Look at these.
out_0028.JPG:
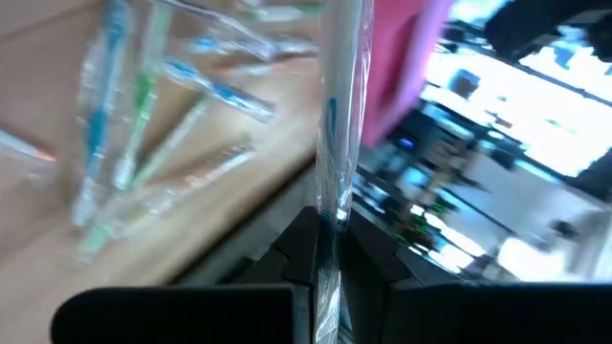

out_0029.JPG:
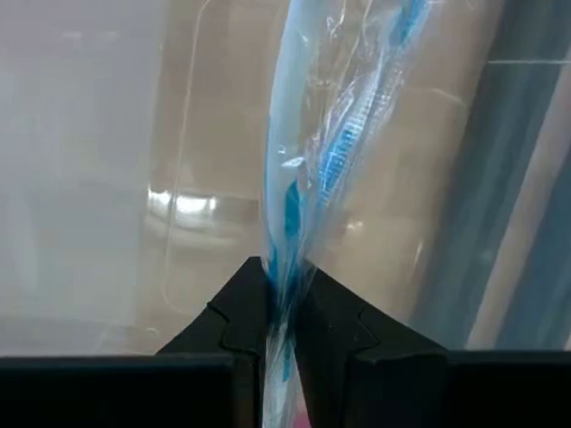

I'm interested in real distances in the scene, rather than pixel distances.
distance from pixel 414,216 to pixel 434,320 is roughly 61 millimetres
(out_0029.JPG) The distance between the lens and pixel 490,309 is 218 millimetres.
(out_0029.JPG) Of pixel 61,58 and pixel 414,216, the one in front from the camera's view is pixel 61,58.
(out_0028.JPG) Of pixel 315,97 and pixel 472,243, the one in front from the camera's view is pixel 315,97.
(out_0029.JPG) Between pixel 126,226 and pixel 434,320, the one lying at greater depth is pixel 434,320.
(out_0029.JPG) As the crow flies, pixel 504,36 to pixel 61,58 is 187 millimetres.
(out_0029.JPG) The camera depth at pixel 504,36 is 174 millimetres.
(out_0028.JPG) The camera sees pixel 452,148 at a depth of 3630 millimetres.
